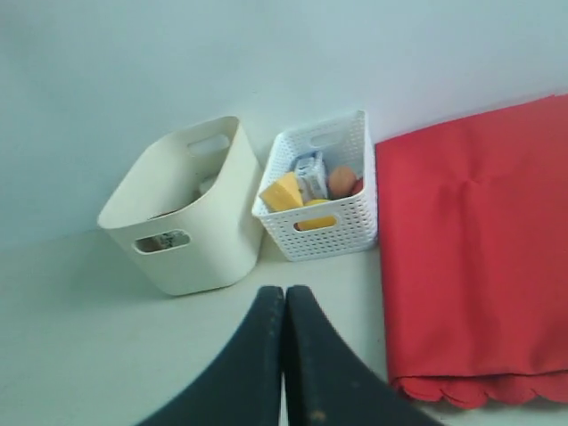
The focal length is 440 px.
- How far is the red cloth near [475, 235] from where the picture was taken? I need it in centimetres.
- around 47.7 cm
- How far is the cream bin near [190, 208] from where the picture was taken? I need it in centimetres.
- around 50.3 cm
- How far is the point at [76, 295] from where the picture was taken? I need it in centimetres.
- around 72.5 cm
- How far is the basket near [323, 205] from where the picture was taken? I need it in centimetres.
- around 50.0 cm
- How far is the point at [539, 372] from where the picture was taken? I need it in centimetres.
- around 34.9 cm
